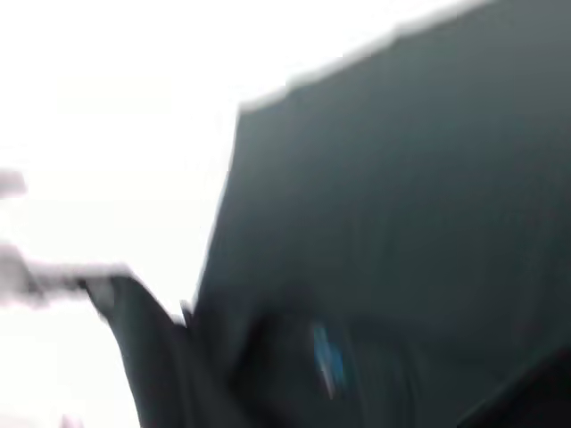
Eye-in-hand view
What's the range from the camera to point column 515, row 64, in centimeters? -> Roughly 32.2 centimeters from the viewpoint.
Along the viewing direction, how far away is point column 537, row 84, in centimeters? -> I'd estimate 30.6 centimeters.
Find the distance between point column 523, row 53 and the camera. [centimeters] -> Estimated at 32.0 centimeters.
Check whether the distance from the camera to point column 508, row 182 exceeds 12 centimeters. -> Yes
